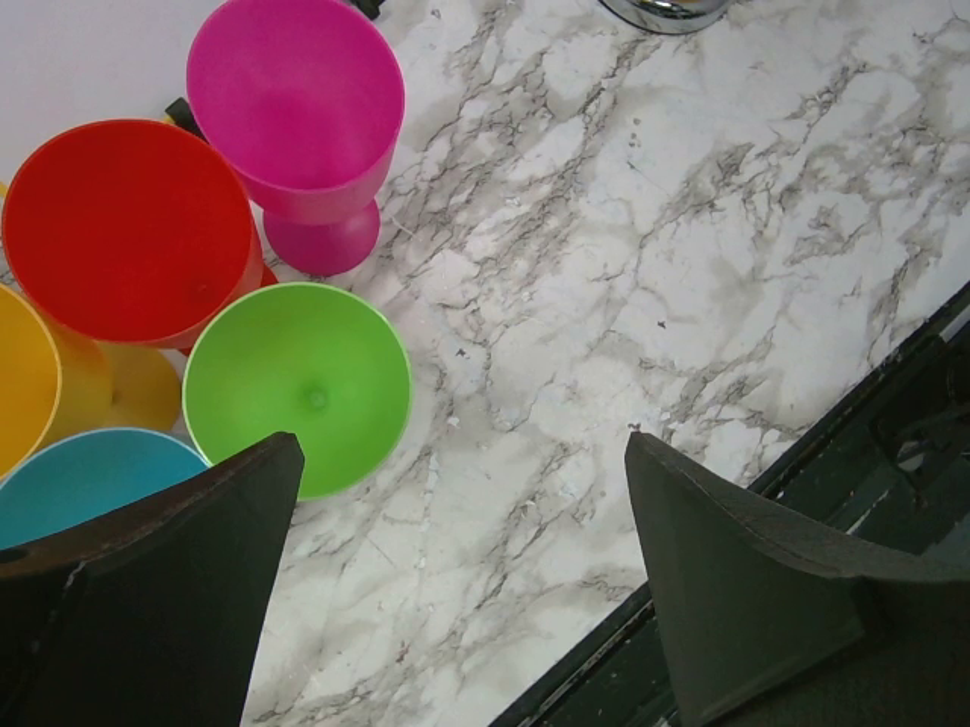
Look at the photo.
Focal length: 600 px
If the magenta cup seen at column 294, row 82 should be pushed toward the cyan cup seen at column 99, row 470, do the fingers go on its right or left side in the camera image?
right
In a mirror-image copy of the picture, is the cyan cup seen at column 99, row 470 farther right than the magenta cup seen at column 294, row 82?
yes
In the camera image, does the red cup seen at column 132, row 241 fail to be on the gripper's left?
no
Looking through the wrist camera, on which side of the gripper would you find the red cup seen at column 132, row 241: right or left?
left
